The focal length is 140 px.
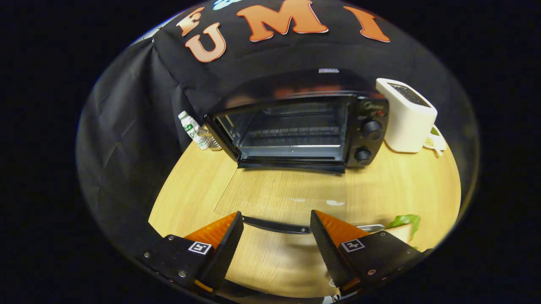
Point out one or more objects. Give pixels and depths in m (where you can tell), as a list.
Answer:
- small bottle [192, 128]: 0.396 m
- light wooden table [393, 185]
- white toaster [408, 118]

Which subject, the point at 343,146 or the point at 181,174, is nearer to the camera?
the point at 343,146

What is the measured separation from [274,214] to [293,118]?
290mm

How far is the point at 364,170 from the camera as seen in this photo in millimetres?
248

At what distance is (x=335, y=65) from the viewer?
0.420m

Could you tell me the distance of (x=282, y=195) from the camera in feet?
0.888

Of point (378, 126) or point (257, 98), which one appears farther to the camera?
point (257, 98)

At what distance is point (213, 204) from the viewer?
1.017 ft

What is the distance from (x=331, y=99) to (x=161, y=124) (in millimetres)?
986

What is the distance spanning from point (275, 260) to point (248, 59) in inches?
32.65

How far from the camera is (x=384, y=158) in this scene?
255mm

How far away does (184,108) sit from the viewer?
0.753 meters

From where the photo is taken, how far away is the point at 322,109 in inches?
13.87

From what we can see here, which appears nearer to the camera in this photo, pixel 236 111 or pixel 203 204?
pixel 236 111

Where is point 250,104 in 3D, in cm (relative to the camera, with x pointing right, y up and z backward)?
(-3.6, 9.3, -19.3)

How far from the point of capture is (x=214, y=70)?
57.0 cm

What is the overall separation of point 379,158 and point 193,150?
0.639 m

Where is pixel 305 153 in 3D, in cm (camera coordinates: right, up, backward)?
(6.7, 1.0, -29.8)
